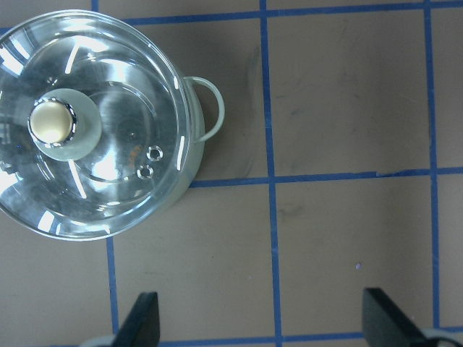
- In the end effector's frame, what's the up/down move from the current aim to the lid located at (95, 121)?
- Up: 94mm.
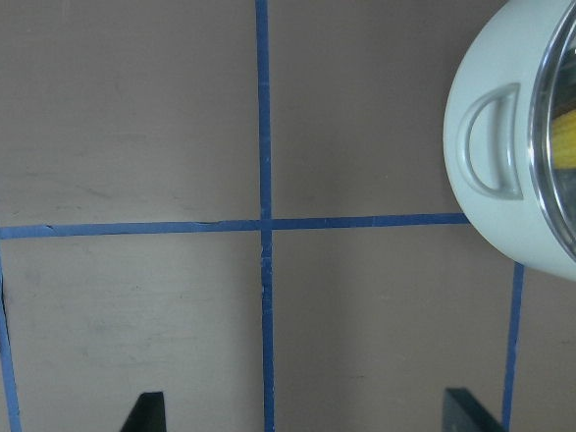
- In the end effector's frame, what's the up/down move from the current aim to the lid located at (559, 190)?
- Up: 73mm.
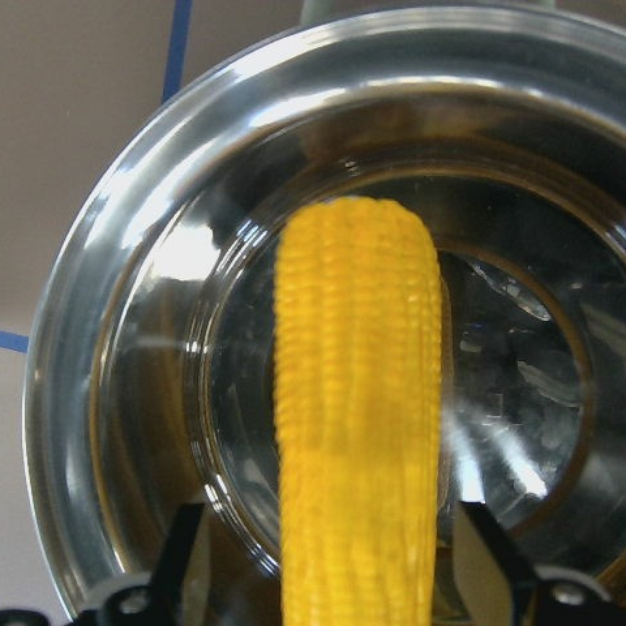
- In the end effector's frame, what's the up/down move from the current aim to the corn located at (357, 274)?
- Up: 67mm.
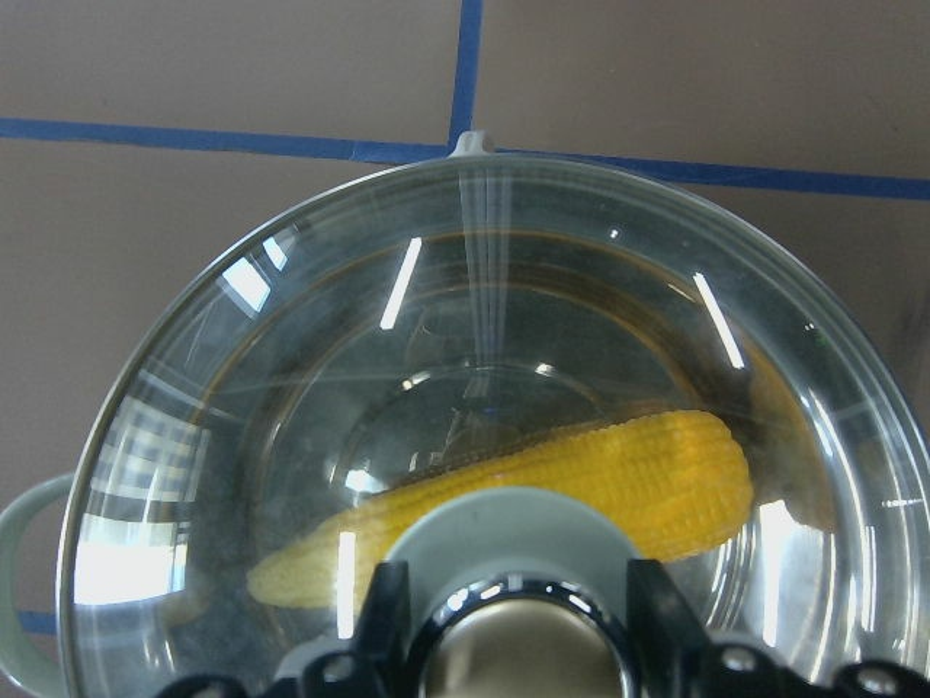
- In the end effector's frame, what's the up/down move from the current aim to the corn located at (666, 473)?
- Up: 12mm.
